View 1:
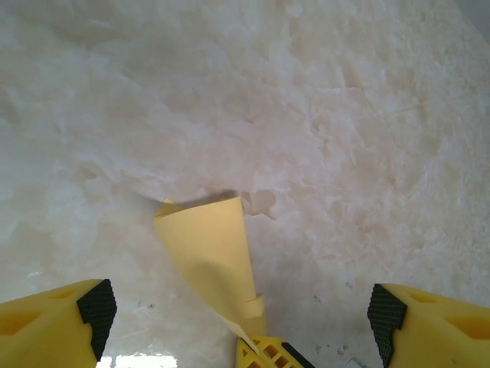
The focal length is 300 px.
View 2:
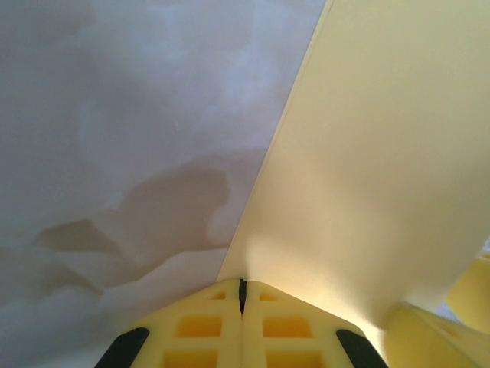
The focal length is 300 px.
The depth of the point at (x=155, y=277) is 0.074 m.
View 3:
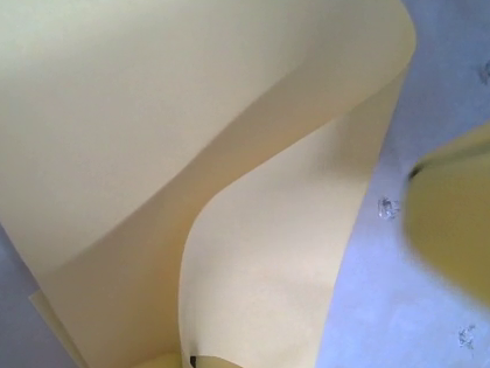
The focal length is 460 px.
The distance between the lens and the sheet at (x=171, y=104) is 0.086 m.
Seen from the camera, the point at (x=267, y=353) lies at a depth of 0.102 m.
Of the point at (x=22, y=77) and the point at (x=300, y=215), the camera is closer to the point at (x=22, y=77).
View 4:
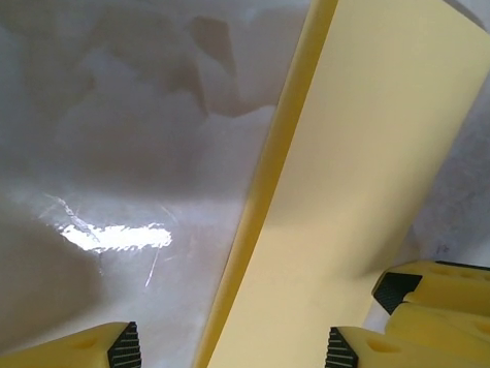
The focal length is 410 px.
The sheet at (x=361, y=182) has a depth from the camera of 0.143 m.
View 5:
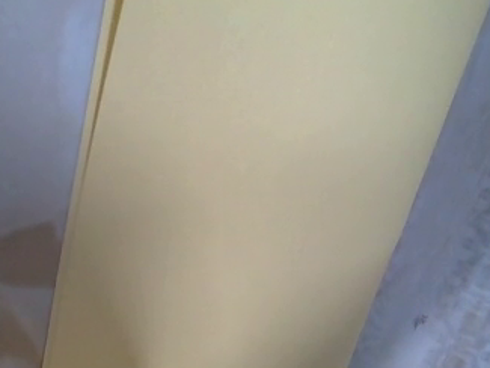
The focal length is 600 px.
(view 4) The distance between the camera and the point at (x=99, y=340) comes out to 0.079 m.
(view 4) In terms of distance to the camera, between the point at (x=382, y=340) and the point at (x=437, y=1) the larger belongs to the point at (x=437, y=1).
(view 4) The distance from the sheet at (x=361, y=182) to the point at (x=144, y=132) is 0.085 m.
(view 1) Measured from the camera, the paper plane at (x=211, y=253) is 0.252 m away.
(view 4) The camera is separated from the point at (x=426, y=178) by 0.170 m.
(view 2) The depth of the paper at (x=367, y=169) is 0.088 m.
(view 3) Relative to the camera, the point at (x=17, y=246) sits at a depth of 0.073 m.
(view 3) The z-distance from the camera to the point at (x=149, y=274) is 0.086 m.
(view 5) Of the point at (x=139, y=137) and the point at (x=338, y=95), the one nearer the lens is the point at (x=139, y=137).
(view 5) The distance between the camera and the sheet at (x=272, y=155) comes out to 0.098 m.
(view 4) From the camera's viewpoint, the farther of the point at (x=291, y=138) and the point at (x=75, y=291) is the point at (x=291, y=138).
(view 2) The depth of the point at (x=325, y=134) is 0.080 m.
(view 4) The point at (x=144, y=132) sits 0.087 m from the camera.
